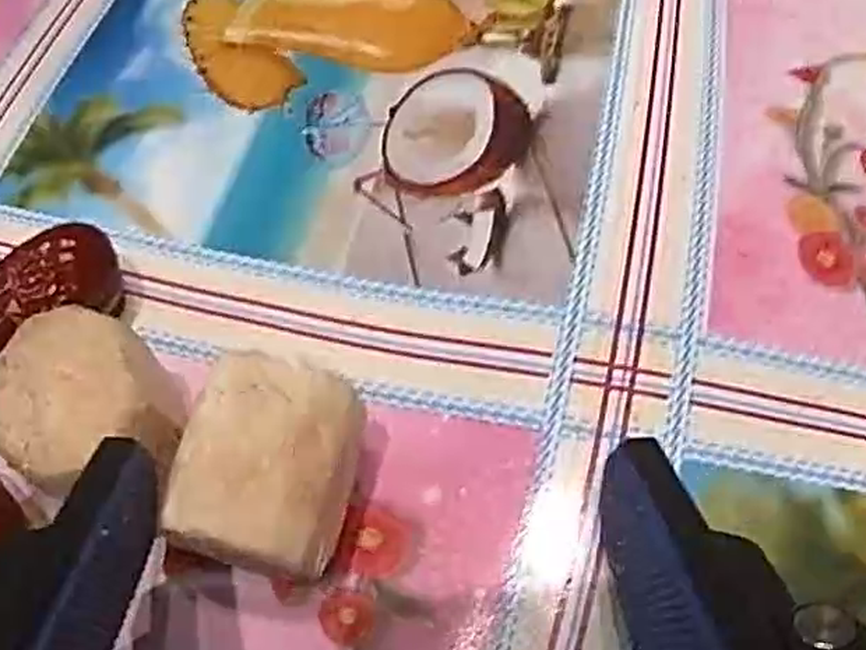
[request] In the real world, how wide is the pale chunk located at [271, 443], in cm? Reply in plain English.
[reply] I'd put it at 2.5 cm.
